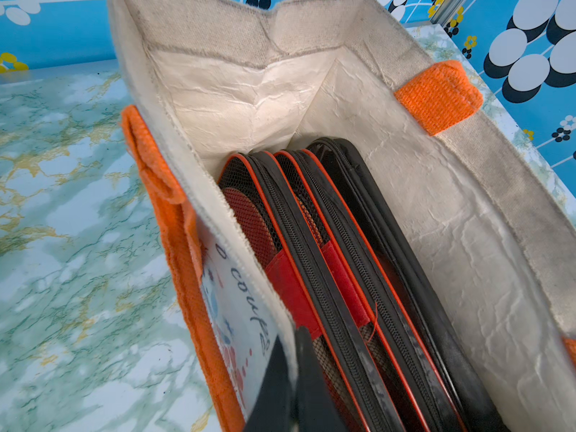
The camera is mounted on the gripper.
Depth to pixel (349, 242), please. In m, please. The depth is 0.188 m.
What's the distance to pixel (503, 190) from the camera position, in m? Approximately 0.150 m.
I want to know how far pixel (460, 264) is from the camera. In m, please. About 0.178 m.
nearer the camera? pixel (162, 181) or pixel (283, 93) Pixel (162, 181) is closer.
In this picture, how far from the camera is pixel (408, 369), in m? I'd estimate 0.169 m.
